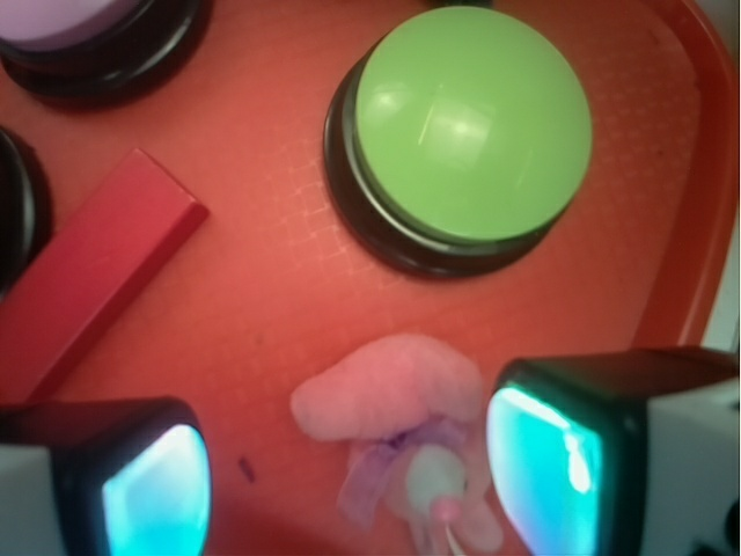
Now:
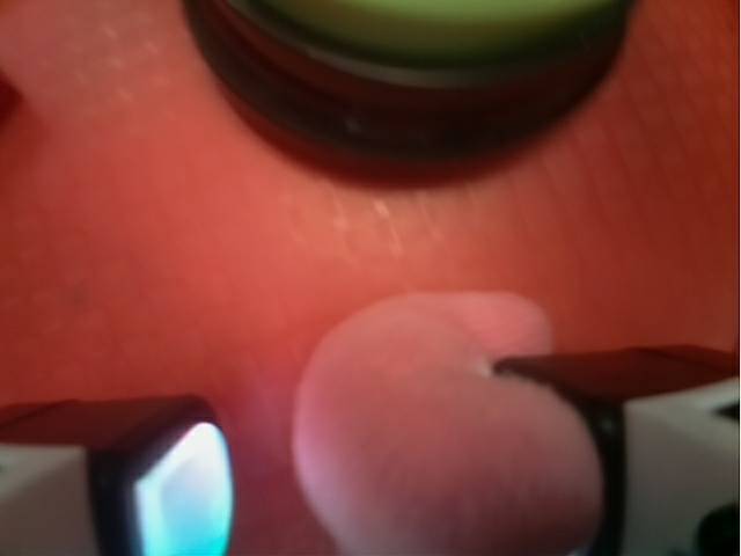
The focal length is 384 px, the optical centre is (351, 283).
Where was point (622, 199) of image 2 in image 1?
[547, 288]
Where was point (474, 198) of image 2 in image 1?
[470, 289]
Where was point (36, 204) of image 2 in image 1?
[223, 290]
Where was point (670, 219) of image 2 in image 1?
[574, 298]
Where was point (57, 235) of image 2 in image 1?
[238, 309]
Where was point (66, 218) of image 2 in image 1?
[244, 299]
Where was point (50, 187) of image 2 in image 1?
[232, 280]
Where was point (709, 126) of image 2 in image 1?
[601, 244]
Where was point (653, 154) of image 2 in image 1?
[566, 263]
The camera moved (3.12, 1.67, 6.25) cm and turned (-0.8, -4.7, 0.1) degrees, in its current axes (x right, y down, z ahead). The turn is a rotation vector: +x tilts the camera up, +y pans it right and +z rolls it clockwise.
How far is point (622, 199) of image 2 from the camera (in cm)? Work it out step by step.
In image 1: (547, 288)
Lens distortion: too large to triangulate
Estimated depth ≈ 7.4 cm
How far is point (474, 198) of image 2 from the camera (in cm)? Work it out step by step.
In image 1: (470, 289)
Lens distortion: small
Corrected for the turn = (470, 289) rotated by (0.8, 4.7, -0.1) degrees = (505, 283)
Parallax in y = 283 − 198 = 85 px
Pixels from centre = 283 − 283 = 0 px
Depth = (focal length × move down − pixels from centre × move ahead) / parallax = (384 × 1.67 − 0 × 6.25) / 85 = (641.28 − 0) / 85 = 641.28 / 85 = 7.5 cm
